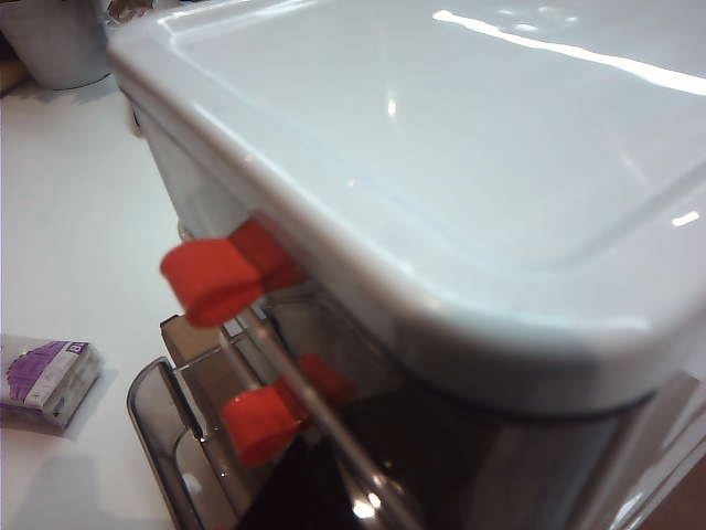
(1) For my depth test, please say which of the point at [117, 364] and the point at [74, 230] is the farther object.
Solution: point at [74, 230]
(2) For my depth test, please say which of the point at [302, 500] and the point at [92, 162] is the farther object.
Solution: point at [92, 162]
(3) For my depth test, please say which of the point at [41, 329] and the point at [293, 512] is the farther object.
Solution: point at [41, 329]
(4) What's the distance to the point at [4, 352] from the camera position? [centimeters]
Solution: 33.3
